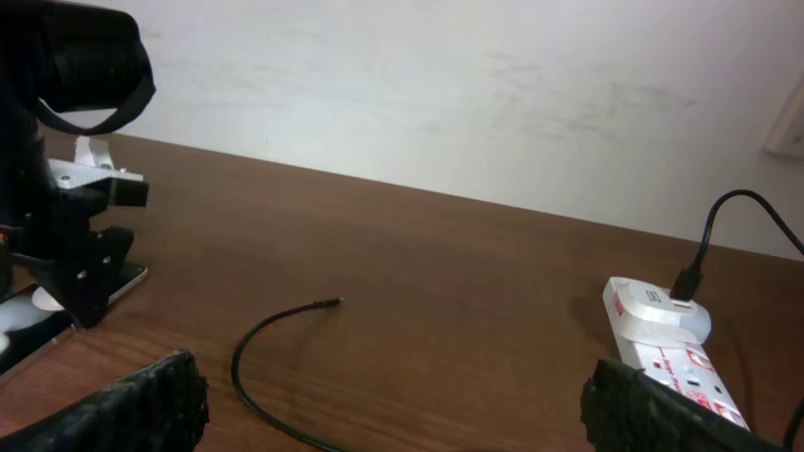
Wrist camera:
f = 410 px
the black plug at <685, 286> horizontal side vs hand: Right.
distance, fingertips to the white adapter at <660, 325>: 12 inches.
the black plug at <685, 286> camera distance: 13 inches.
